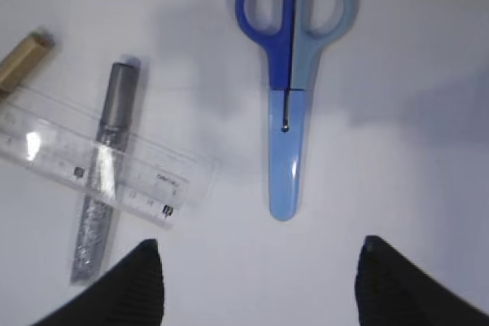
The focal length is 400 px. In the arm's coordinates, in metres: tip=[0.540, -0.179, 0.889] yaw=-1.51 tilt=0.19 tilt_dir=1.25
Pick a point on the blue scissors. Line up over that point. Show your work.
Blue scissors: at (289, 106)
Spot straight below the gripper: (285, 156)
Gap right in the picture: about 0.002 m
Gap up in the picture: about 0.025 m
Picture right, in the arm's axes = (cos(yaw), sin(yaw)) = (cos(-1.51), sin(-1.51)) = (0.061, -0.998)
Picture up, in the arm's axes = (-sin(yaw), cos(yaw)) = (0.998, 0.061)
Move = gap right * picture right + gap up * picture up = 0.002 * (0.061, -0.998) + 0.025 * (0.998, 0.061) = (0.025, 0.000) m
Target = tip + move = (0.540, -0.179) + (0.025, 0.000) = (0.565, -0.179) m
Distance to move = sqrt(0.025^2 + 0.000^2) = 0.025 m
Lined up already (within 0.02 m)? 0.025 >= 0.02, so no
